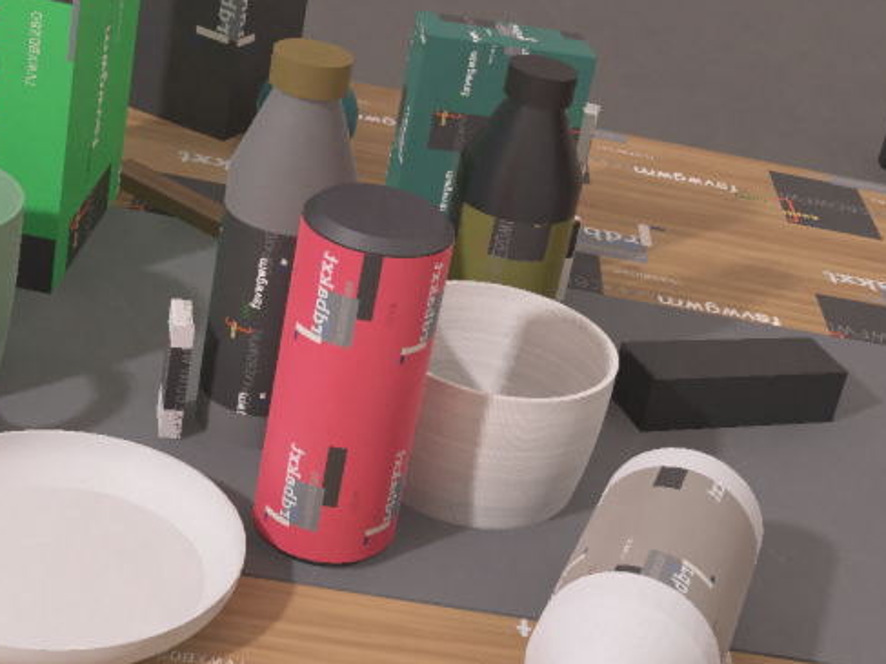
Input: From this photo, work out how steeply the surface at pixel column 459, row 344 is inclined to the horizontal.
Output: about 86°
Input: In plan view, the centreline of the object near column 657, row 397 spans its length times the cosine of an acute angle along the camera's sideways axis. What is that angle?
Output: about 21°
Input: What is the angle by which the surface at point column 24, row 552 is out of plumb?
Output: about 90°
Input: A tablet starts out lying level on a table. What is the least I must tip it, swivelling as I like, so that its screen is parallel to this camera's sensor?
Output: about 63°
